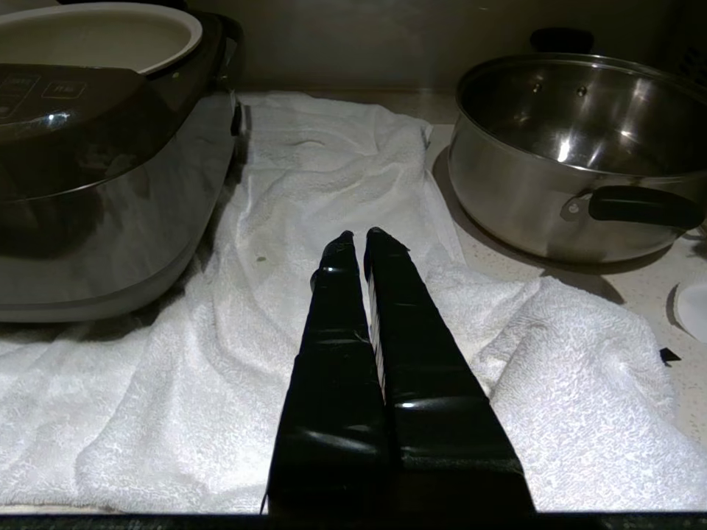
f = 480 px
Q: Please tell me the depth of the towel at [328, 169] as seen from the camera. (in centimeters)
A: 53.3
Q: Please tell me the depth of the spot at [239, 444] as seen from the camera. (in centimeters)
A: 30.9
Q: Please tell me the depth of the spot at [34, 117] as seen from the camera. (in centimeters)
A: 24.5
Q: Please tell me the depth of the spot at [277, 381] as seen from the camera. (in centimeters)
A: 34.4
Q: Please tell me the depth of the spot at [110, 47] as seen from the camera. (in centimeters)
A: 48.9
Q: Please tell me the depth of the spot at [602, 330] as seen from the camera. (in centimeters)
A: 30.0
